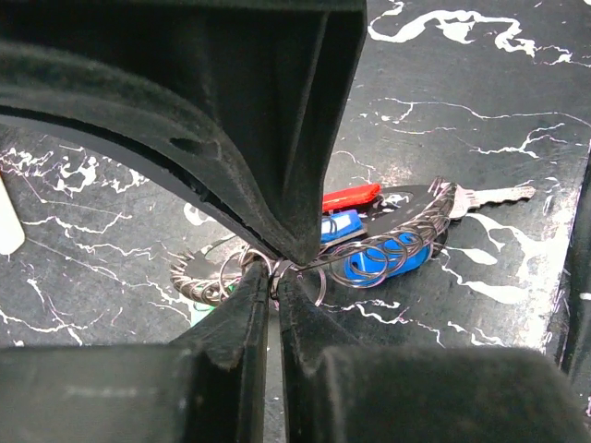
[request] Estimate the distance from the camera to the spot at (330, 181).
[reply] 239 mm
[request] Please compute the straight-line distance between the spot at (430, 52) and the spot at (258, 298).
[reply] 208 mm
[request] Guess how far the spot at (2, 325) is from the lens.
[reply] 286 mm
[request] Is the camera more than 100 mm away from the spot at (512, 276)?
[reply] yes
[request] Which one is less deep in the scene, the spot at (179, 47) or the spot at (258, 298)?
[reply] the spot at (179, 47)
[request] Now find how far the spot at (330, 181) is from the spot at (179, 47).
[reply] 185 mm
